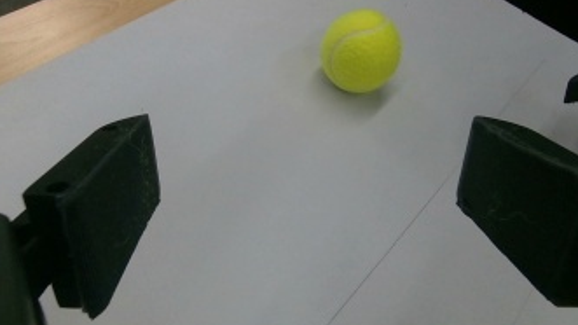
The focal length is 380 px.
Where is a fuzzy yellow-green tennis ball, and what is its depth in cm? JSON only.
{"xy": [360, 46], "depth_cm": 29.1}
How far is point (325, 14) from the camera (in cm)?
39.0
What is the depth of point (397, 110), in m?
0.336
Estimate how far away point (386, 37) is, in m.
0.294
